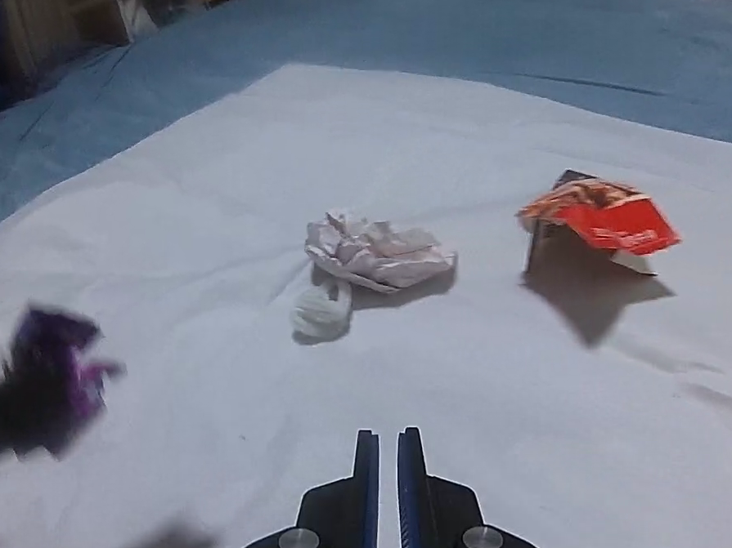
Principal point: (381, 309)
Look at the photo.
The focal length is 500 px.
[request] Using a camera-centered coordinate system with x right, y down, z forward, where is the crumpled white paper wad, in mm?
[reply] (-5, -37, 297)
